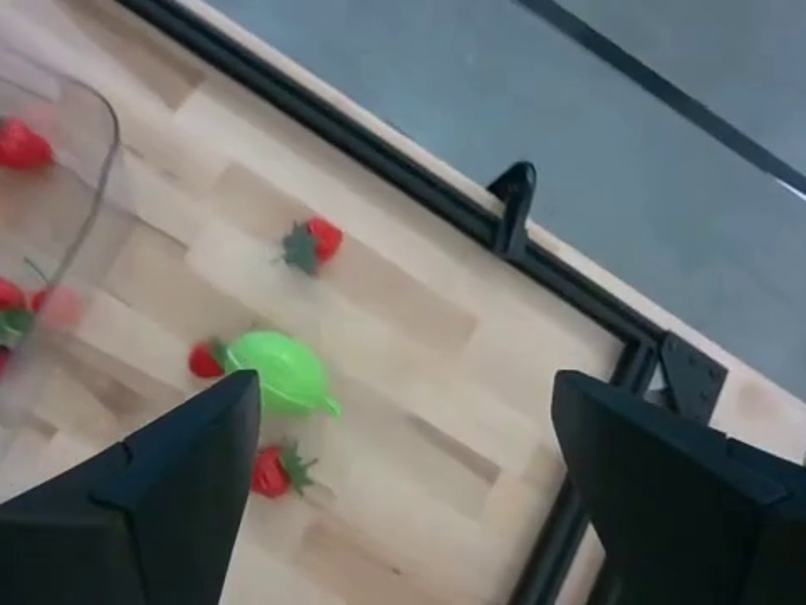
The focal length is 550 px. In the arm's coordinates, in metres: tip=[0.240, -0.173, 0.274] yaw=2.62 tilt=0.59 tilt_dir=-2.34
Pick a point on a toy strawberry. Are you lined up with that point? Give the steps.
Toy strawberry: pixel (314, 237)
Where the gripper would land: (322, 412)
Error right in the picture ≈ -0.009 m
Error up in the picture ≈ 0.117 m
Picture right, in the arm's axes = (cos(yaw), sin(yaw)) = (cos(2.62), sin(2.62)) = (-0.867, 0.498)
Picture up, in the arm's axes = (-sin(yaw), cos(yaw)) = (-0.498, -0.867)
Move = error right × picture right + error up × picture up = -0.009 × (-0.867, 0.498) + 0.117 × (-0.498, -0.867) = (-0.050, -0.106) m
Target = tip + move = (0.240, -0.173) + (-0.050, -0.106) = (0.190, -0.279) m
Distance to move = √((-0.050)² + (-0.106)²) = 0.117 m
Lined up (within 0.02 m)? 0.117 ≥ 0.02, so no
